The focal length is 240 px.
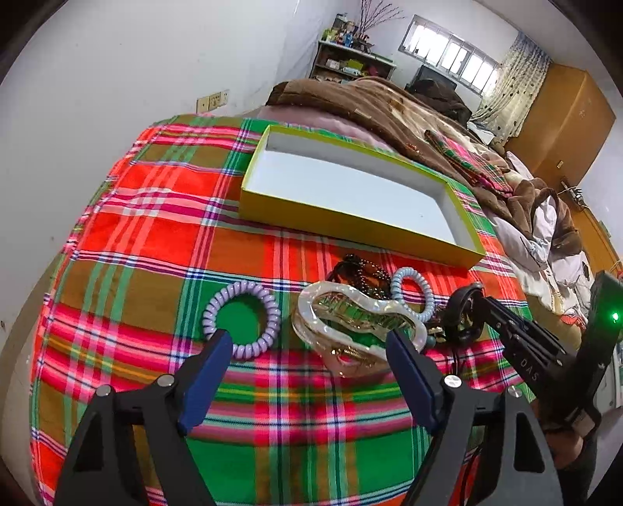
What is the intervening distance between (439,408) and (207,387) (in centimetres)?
8.5

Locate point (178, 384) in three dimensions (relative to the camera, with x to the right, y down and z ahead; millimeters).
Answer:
(-45, 41, 68)

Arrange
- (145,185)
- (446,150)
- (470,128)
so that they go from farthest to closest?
(470,128) > (446,150) > (145,185)

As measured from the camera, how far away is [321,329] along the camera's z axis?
13.5cm

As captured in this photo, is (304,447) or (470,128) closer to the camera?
(304,447)

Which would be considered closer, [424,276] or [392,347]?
[392,347]

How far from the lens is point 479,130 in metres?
1.687

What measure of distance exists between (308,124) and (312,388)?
498 millimetres

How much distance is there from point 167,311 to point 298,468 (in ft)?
0.437

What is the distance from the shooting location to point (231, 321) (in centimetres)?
15.3

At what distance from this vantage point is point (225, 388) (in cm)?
12.7

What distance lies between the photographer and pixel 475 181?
0.565m

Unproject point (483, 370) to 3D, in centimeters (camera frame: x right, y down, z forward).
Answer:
(17.9, 10.4, 17.8)

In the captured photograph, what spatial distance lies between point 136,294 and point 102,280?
0.119 feet

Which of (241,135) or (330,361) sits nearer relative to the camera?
(330,361)

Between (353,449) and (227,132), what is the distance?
15.01 inches

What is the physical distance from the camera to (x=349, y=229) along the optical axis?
0.209m

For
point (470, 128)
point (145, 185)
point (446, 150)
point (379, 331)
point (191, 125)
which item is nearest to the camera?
point (379, 331)

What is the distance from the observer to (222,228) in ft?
0.630

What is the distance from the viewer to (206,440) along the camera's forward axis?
10.3cm

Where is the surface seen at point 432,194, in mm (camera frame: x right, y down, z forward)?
(195, -116, 328)

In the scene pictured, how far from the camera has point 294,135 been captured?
276 millimetres
